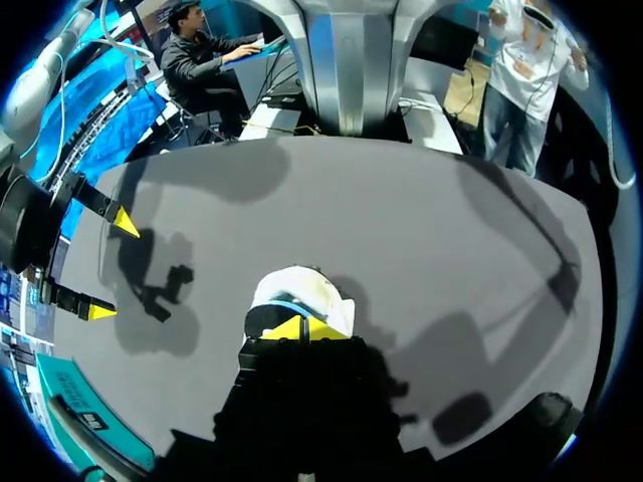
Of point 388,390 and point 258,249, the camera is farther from point 258,249.
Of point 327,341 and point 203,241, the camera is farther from point 203,241.
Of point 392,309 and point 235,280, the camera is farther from point 235,280.
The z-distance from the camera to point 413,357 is 7.5 inches.
